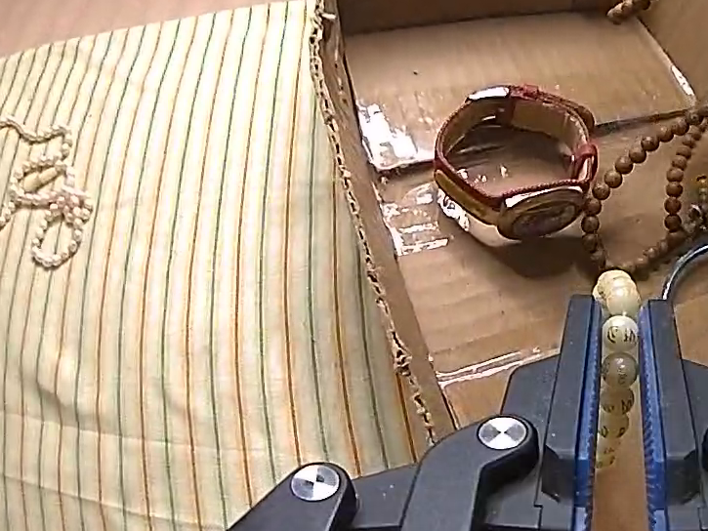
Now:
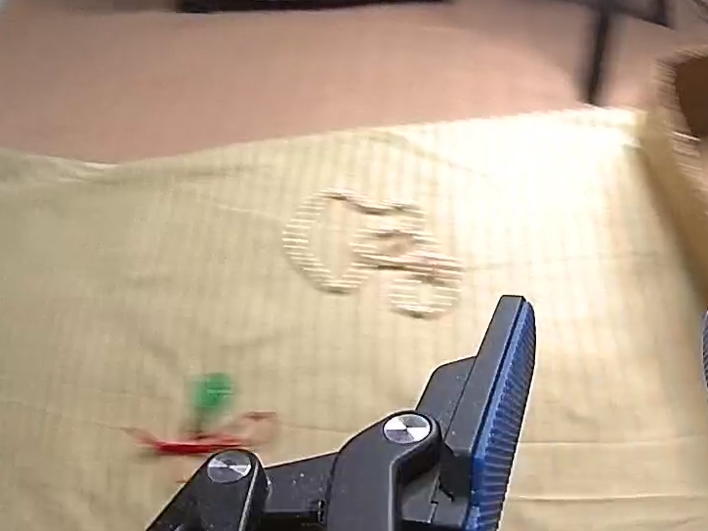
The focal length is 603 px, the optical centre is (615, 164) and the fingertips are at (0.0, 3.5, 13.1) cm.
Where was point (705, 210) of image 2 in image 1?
[332, 121]
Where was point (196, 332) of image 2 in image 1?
out of view
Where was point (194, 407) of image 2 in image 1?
out of view
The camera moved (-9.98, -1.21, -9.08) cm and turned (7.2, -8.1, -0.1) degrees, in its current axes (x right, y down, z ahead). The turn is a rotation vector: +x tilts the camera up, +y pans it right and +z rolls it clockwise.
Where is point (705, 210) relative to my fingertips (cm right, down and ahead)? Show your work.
In image 1: (332, 121)
Lens distortion: significant, but it mostly cancels in the depth
With the camera's turn undone = (332, 121) rotated by (-7.2, 8.1, 0.1) degrees = (430, 197)
Disparity in x = 430 - 705 = -275 px
Pixels from centre = 430 - 615 = -185 px
Depth = (focal length * move right - pixels from centre * move ahead) / disparity = (603 * (-9.98) - (-185) * (-9.08)) / (-275) = (-6017.94 - 1679.8) / (-275) = -7697.74 / (-275) = 28.0 cm
Right of the camera = (x - centre x) * depth / focal length = (705 - 615) * 28.0 / 603 = 4.2 cm
Down from the camera = (y - centre y) * depth / focal length = (210 - 164) * 28.0 / 603 = 2.1 cm
Offset = (right, down, depth) - fingertips = (4.2, 2.1, 28.0) - (0.0, 3.5, 13.1) = (4.2, -1.4, 14.9) cm
Between the fingers? no
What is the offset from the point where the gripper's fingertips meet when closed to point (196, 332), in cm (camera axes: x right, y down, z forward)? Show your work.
In image 1: out of view, so can't triangulate
Depth ≈ 22.0 cm
Right of the camera ≈ -19.3 cm
Down from the camera ≈ 7.8 cm
Offset = (right, down, depth) - fingertips = (-19.3, 7.8, 22.0) - (0.0, 3.5, 13.1) = (-19.3, 4.3, 8.9) cm
Between the fingers? no
